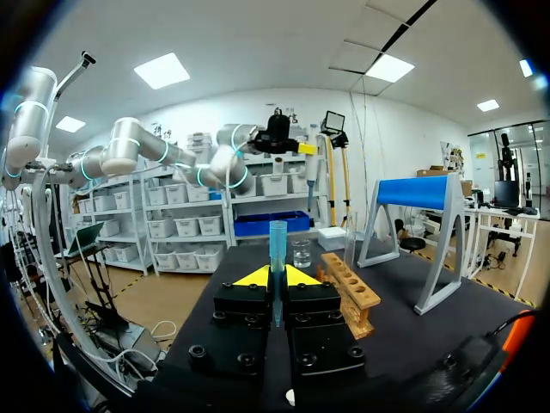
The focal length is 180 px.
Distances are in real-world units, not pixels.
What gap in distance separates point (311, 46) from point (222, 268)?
229.7cm

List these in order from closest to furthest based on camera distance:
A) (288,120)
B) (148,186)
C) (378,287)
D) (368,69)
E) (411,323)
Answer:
(411,323) < (378,287) < (288,120) < (368,69) < (148,186)

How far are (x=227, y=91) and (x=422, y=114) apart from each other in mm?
3954

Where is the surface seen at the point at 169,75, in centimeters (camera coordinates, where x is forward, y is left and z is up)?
(157.1, 138.5, 160.5)

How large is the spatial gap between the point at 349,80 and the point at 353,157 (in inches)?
49.60

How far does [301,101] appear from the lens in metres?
2.50

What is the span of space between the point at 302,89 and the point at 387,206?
270.0 cm

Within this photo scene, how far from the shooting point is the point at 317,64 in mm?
1849

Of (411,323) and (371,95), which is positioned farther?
(371,95)

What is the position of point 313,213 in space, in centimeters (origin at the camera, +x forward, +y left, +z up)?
(256.2, -49.5, -17.3)

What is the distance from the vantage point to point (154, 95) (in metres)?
1.94

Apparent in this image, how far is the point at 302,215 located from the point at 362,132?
1.71 m

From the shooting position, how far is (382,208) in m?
2.64

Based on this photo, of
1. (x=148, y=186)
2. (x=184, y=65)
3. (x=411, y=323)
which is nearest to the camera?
(x=411, y=323)

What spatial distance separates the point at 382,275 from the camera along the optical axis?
42.2 centimetres

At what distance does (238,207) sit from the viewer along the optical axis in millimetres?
2532

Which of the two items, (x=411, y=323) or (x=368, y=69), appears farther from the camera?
(x=368, y=69)

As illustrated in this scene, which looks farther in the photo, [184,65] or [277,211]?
[277,211]

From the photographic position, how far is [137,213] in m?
2.25

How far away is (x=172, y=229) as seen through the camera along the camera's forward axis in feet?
6.99

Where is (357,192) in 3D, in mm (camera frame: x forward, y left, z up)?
(2597, -1201, 144)

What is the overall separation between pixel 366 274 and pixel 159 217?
2.86m

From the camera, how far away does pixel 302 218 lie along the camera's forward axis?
1985 millimetres
